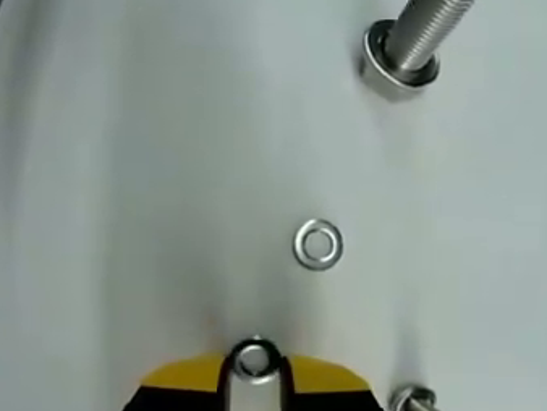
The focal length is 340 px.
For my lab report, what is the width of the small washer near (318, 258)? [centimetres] approx. 1.9 cm
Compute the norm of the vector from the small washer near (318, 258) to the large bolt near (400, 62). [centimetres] approx. 8.6 cm
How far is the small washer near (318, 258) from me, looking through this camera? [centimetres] approx. 12.8 cm
